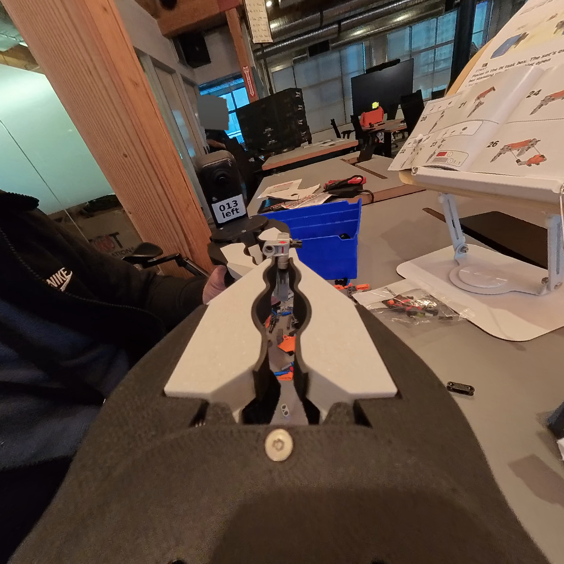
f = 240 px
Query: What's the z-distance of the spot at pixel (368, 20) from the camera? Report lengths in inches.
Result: Close to 193.6 inches.
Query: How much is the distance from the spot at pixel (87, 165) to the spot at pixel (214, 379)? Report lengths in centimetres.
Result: Best guess: 270.4 centimetres.
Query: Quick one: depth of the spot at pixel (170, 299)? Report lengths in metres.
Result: The spot at pixel (170, 299) sits about 0.404 metres away.
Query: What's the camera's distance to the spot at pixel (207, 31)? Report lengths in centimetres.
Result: Depth: 462.8 centimetres.
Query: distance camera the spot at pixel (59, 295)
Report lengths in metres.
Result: I'd say 0.280 metres.
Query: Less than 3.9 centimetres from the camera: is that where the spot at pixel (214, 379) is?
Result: no
